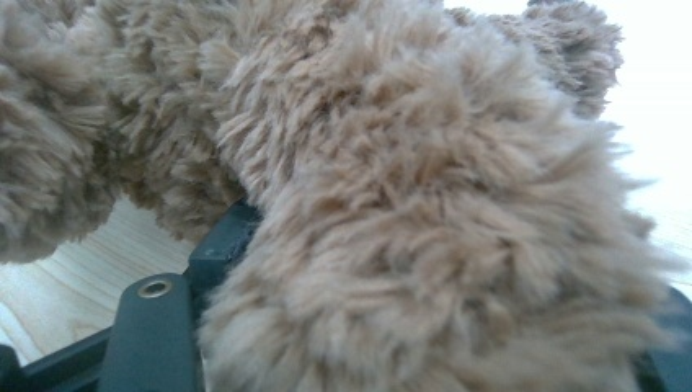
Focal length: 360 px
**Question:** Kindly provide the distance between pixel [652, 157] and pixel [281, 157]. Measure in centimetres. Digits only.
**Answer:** 20.3

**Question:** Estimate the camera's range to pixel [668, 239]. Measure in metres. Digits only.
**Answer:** 0.149

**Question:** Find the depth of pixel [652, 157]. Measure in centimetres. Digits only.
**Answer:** 18.3

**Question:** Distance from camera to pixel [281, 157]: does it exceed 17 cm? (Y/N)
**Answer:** N

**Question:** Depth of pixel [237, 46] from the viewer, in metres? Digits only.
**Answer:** 0.092

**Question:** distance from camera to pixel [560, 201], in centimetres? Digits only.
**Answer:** 6.1

